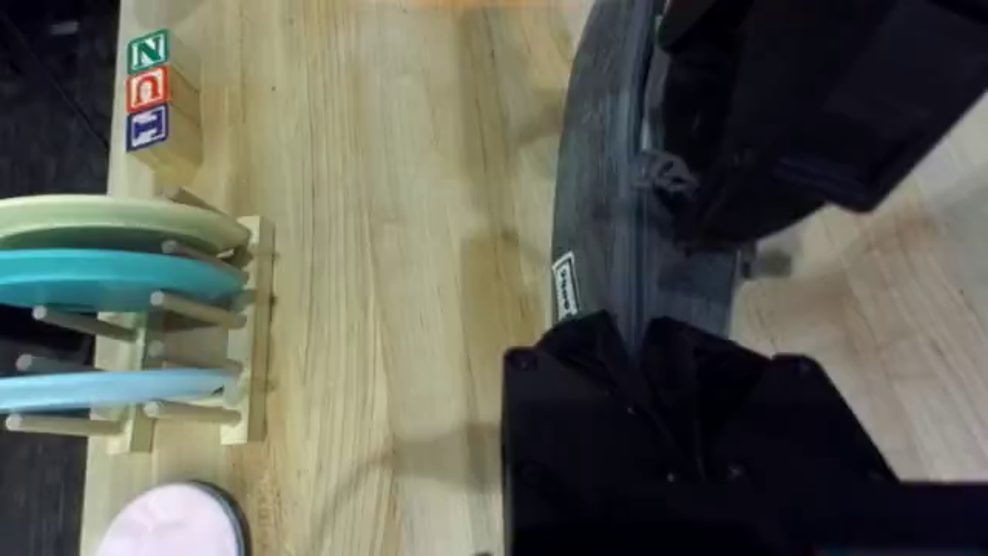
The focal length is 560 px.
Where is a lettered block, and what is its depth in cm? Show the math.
Pixel: (148, 90)
Opposite edges: (127, 96), (169, 81)
Size in pixels = √((169 - 127)² + (96 - 81)²) = 45 px
Actual size ≈ 2.9 cm
Depth = focal length × actual size / size in pixels = 560 × 2.9 / 45 = 36.1 cm
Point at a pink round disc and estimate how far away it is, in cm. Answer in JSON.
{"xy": [176, 522], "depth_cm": 27.8}
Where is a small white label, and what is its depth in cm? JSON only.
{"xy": [564, 267], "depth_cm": 24.1}
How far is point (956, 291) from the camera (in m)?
0.250
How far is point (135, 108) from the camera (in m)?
0.347
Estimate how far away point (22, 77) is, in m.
1.714
